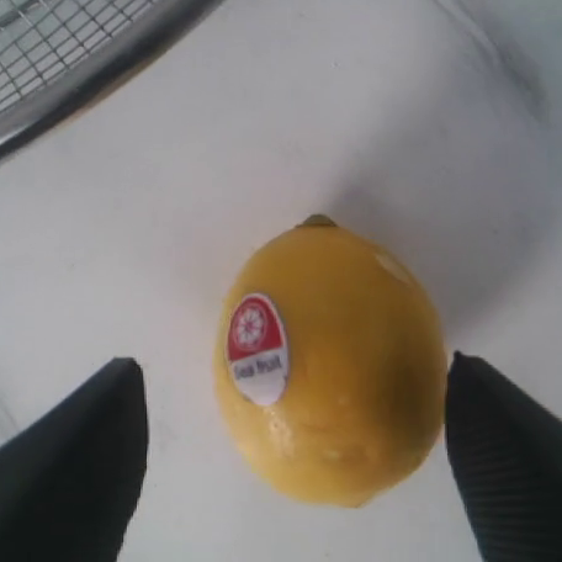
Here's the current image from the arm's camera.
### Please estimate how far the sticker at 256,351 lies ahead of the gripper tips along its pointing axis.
10 mm

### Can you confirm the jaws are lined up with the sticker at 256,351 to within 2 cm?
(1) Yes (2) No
1

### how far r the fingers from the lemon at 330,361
10 mm

